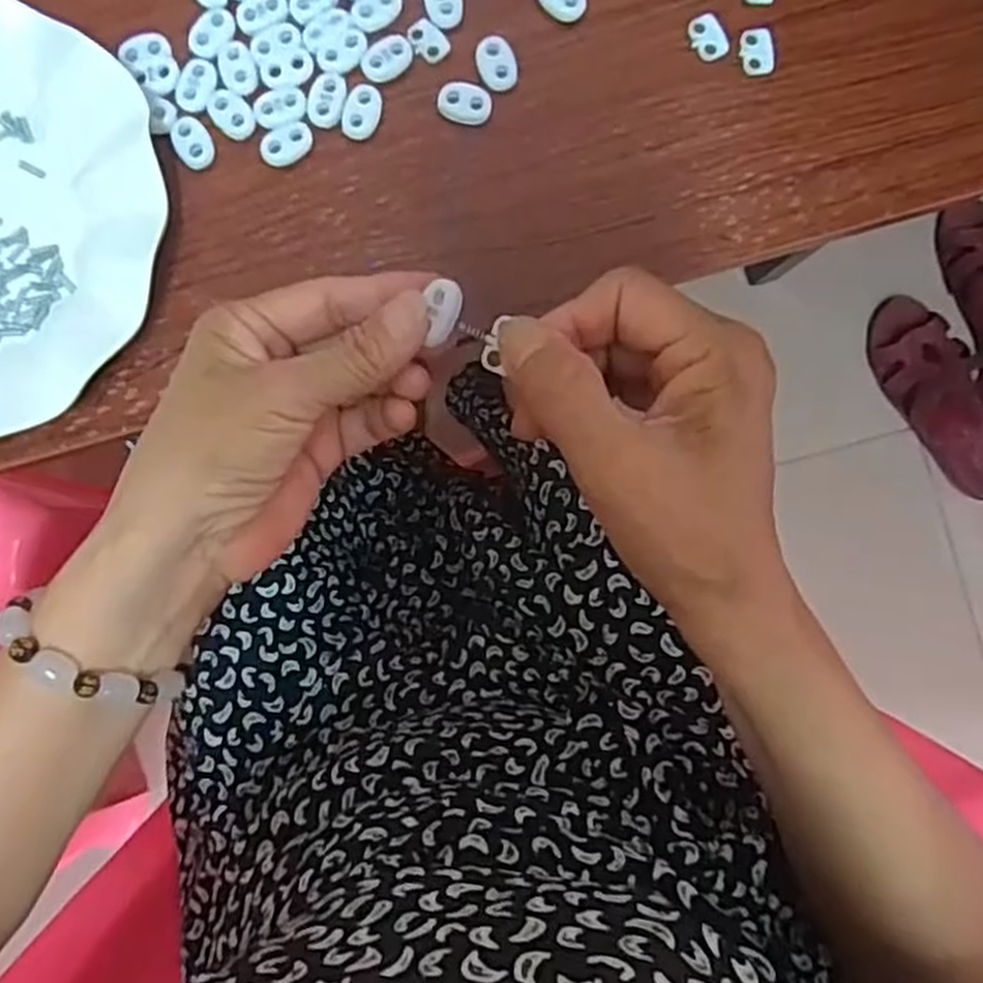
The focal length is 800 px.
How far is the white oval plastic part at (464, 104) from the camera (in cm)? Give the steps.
Endpoints: (436, 104), (492, 104)
Real size ≈ 2.4 cm
Size in the image = 492 − 436 = 56 px
Depth = focal length × real size ÷ size in the image = 800 × 2.4 ÷ 56 = 34.3 cm
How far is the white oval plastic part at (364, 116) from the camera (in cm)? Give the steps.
Endpoints: (360, 83), (360, 142)
Real size ≈ 2.5 cm
Size in the image = 142 − 83 = 59 px
Depth = focal length × real size ÷ size in the image = 800 × 2.5 ÷ 59 = 33.9 cm
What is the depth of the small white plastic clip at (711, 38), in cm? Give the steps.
Endpoints: (694, 18), (720, 60)
Real size ≈ 2.1 cm
Size in the image = √((720 − 694)² + (60 − 18)²) = 49 px
Depth = focal length × real size ÷ size in the image = 800 × 2.1 ÷ 49 = 34.3 cm
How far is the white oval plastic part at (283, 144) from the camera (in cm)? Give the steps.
Endpoints: (260, 144), (313, 144)
Real size ≈ 2.3 cm
Size in the image = 313 − 260 = 53 px
Depth = focal length × real size ÷ size in the image = 800 × 2.3 ÷ 53 = 34.7 cm
